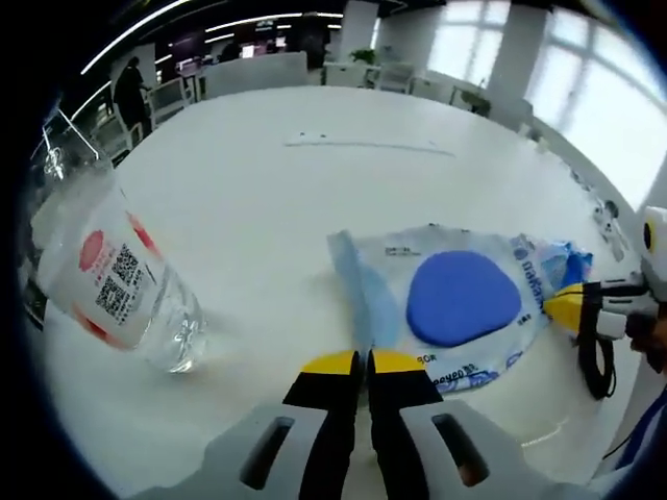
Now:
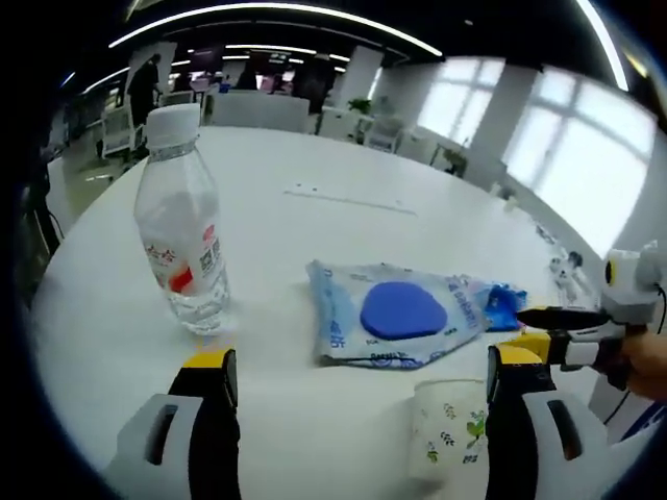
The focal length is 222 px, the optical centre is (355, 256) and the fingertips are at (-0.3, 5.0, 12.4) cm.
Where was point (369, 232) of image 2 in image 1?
[401, 181]
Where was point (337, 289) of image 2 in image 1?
[367, 275]
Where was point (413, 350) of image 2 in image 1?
[483, 358]
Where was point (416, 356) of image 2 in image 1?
[488, 366]
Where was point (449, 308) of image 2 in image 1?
[520, 285]
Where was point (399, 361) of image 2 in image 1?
[468, 380]
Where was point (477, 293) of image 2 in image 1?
[546, 261]
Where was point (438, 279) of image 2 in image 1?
[502, 242]
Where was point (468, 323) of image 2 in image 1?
[539, 307]
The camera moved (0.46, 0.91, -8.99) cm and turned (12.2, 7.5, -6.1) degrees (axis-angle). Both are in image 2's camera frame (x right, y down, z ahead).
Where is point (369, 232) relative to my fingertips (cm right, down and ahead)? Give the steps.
In image 1: (401, 181)
Lens distortion: small
Corrected for the turn = (401, 181) rotated by (-12.2, -7.5, 6.1) degrees = (375, 235)
Shift in x = 375 - 369 = 6 px, too small to triangulate
Estimated depth ≈ 36.2 cm
Right of the camera = (x - centre x) * depth / focal length = (369 - 355) * 36.2 / 222 = 2.3 cm
Down from the camera = (y - centre y) * depth / focal length = (232 - 256) * 36.2 / 222 = -3.9 cm
Offset = (right, down, depth) - fingertips = (2.3, -3.9, 36.2) - (-0.3, 5.0, 12.4) = (2.6, -8.9, 23.8) cm
Is that point where the fingertips would close? no
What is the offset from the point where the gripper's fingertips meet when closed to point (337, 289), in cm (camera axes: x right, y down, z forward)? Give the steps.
In image 1: (367, 275)
Lens distortion: small
Corrected for the turn = (367, 275) rotated by (-12.2, -7.5, 6.1) degrees = (333, 324)
Shift in y = 324 - 289 = 35 px
Pixels from centre = 324 - 256 = 68 px
Depth = (focal length * move down - pixels from centre * move ahead) / shift = (222 * 0.91 - 68 * (-8.99)) / 35 = (202.02 - (-611.32)) / 35 = 813.34 / 35 = 23.2 cm
Right of the camera = (x - centre x) * depth / focal length = (337 - 355) * 23.2 / 222 = -1.9 cm
Down from the camera = (y - centre y) * depth / focal length = (289 - 256) * 23.2 / 222 = 3.4 cm
Offset = (right, down, depth) - fingertips = (-1.9, 3.4, 23.2) - (-0.3, 5.0, 12.4) = (-1.6, -1.6, 10.8) cm
Is that point where the fingertips would close? no
